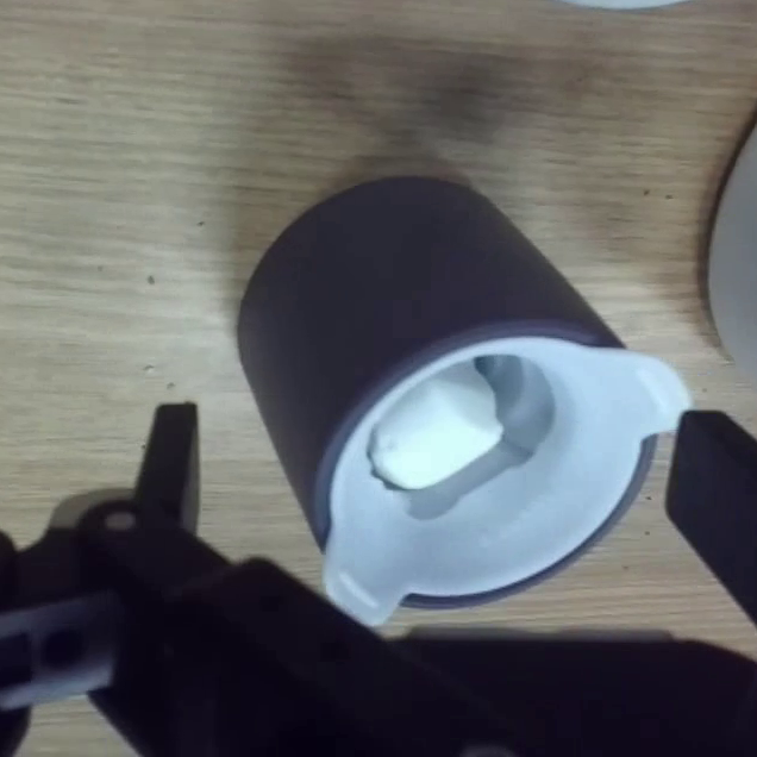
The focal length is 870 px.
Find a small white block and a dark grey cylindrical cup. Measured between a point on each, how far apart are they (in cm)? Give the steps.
Small white block: pixel (439, 425), depth ≈ 20.5 cm
Dark grey cylindrical cup: pixel (402, 276), depth ≈ 19.9 cm
Difference in the image plane ≈ 3.6 cm
Depth difference = 20.5 - 19.9 = 0.6 cm
Distance = sqrt(difference in the image plane^2 + depth difference^2) = sqrt(3.6^2 + 0.6^2) = 3.6 cm
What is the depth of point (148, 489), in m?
0.126
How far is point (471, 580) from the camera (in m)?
0.204
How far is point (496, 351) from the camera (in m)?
0.177
